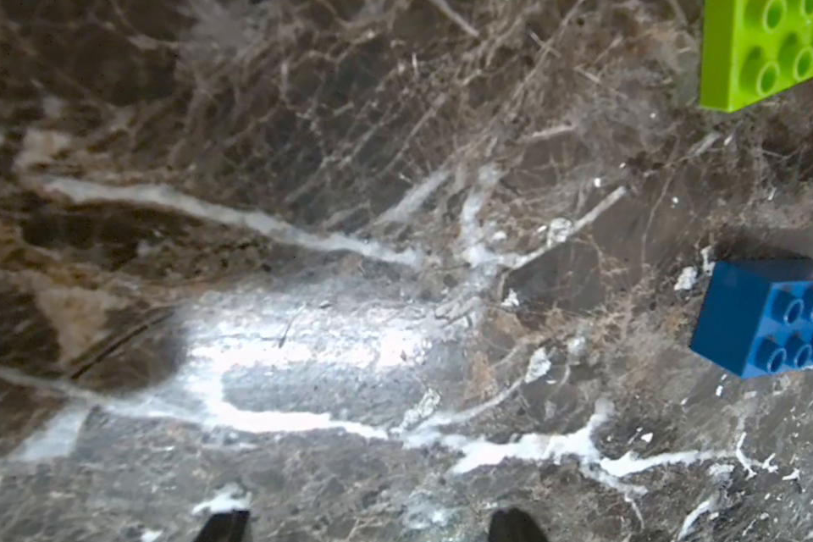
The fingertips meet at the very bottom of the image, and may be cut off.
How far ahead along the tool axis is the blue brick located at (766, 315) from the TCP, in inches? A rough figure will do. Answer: Something like 3 inches.
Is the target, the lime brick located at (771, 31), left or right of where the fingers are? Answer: Right.
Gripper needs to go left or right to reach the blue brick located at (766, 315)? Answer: Hmm, right.
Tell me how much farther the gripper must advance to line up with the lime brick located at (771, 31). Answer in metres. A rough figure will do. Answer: That'd be 0.10 metres.
